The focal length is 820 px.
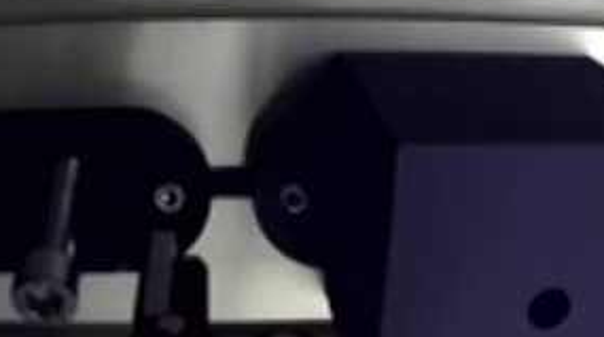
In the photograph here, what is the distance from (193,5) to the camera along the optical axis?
212 millimetres

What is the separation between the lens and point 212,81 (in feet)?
0.704

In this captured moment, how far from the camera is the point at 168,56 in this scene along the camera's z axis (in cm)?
21.1

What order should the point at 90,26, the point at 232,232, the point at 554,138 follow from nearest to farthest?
the point at 554,138 → the point at 90,26 → the point at 232,232

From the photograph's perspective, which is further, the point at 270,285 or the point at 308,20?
the point at 270,285

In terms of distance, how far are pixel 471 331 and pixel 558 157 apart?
0.041m

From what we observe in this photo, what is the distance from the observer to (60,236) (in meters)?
0.178

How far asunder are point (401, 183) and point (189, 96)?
8.2cm

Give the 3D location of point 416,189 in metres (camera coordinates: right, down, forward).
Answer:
(0.022, 0.004, 0.154)

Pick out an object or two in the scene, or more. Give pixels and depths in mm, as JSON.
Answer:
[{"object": "dark blue cube", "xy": [518, 253], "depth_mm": 161}]

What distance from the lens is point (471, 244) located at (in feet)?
0.523

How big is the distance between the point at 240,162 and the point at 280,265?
34 millimetres

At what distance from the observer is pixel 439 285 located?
162 millimetres

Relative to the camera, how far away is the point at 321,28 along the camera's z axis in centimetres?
21.2

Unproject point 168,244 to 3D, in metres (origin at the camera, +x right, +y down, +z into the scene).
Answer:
(-0.027, 0.016, 0.164)

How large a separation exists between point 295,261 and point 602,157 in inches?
4.19

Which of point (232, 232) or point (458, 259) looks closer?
point (458, 259)

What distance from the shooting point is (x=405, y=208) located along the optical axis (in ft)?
0.507
